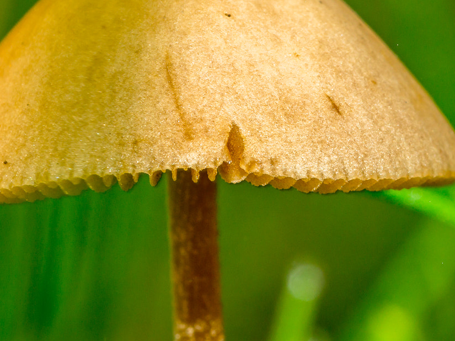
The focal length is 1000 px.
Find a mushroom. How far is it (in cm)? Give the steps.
Position in the image: (196, 118)
Opposite edges: (11, 32), (449, 181)
Apparent span = √((449 − 11)² + (181 − 32)²) = 463 px
Physical span ≈ 1.7 cm
Distance = focal length × physical span / apparent span = 1000 × 1.7 / 463 = 3.7 cm
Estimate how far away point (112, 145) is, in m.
0.034
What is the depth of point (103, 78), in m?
0.035
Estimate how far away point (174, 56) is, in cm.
3.5
